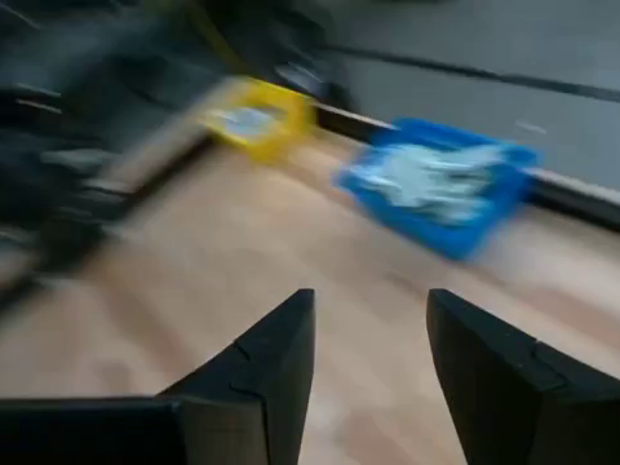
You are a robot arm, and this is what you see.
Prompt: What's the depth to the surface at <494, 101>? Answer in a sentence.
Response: It's roughly 6.0 feet from the lens.

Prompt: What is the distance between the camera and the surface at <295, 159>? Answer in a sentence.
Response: The camera is 1.9 feet from the surface at <295, 159>.

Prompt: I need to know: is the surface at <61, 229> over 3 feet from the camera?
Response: No

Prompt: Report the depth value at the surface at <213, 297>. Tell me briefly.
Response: 1.5 feet, roughly.

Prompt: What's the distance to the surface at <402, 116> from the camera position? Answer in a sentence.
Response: Its depth is about 6.6 feet.

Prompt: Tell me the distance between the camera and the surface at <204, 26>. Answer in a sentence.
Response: Its depth is about 8.6 feet.

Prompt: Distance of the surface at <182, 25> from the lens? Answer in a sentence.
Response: It's about 9.6 feet away.

